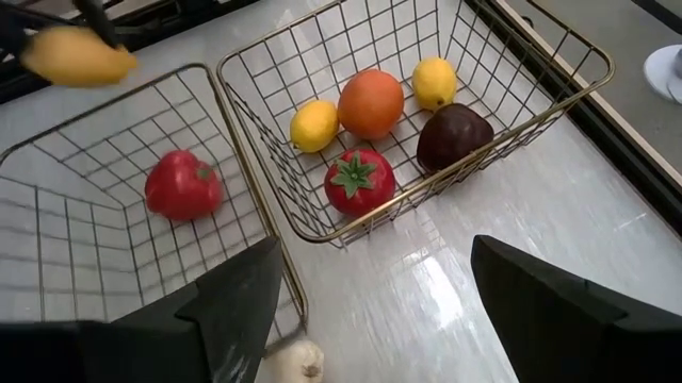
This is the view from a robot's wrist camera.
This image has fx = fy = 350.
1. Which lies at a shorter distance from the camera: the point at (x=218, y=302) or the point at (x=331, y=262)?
the point at (x=218, y=302)
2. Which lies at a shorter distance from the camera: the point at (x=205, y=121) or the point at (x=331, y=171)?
the point at (x=331, y=171)
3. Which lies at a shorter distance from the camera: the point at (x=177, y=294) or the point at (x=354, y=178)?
the point at (x=177, y=294)
